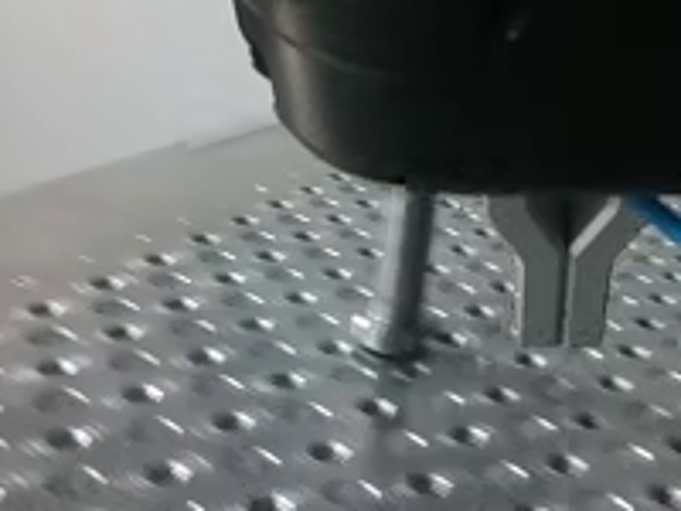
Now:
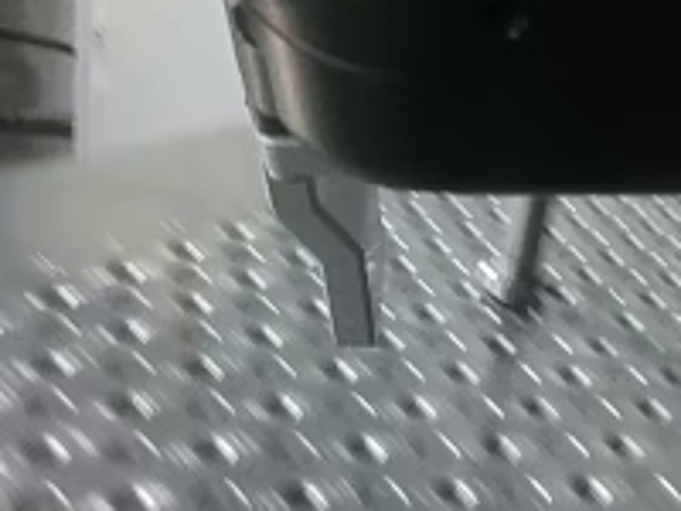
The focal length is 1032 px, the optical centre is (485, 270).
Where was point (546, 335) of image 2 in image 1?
[434, 389]
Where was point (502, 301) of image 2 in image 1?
[378, 352]
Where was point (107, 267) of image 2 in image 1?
out of view
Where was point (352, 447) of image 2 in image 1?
out of view
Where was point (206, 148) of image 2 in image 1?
[13, 209]
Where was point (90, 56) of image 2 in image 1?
out of view
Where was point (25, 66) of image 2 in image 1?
out of view
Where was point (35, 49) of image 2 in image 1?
out of view
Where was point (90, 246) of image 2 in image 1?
out of view
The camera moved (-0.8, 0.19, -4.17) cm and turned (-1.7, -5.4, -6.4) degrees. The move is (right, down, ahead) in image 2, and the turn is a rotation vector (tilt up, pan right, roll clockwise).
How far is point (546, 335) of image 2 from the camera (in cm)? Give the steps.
Match in image 1: (434, 389)
Lens distortion: small
Without the rotation = (434, 389) rotated by (1.7, 5.4, 6.4) degrees = (520, 357)
Disparity in x = 520 - 546 = -26 px
Pixels from centre = 520 - 485 = 35 px
Depth = (focal length * move right - pixels from centre * move ahead) / disparity = (1032 * (-0.8) - 35 * (-4.17)) / (-26) = (-825.6 - (-145.95)) / (-26) = -679.65 / (-26) = 26.1 cm
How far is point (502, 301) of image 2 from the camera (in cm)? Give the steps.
Match in image 1: (378, 352)
Lens distortion: small
Without the rotation = (378, 352) rotated by (1.7, 5.4, 6.4) degrees = (469, 314)
Disparity in x = 469 - 502 = -33 px
Pixels from centre = 469 - 485 = -16 px
Depth = (focal length * move right - pixels from centre * move ahead) / disparity = (1032 * (-0.8) - (-16) * (-4.17)) / (-33) = (-825.6 - 66.72) / (-33) = -892.32 / (-33) = 27.0 cm
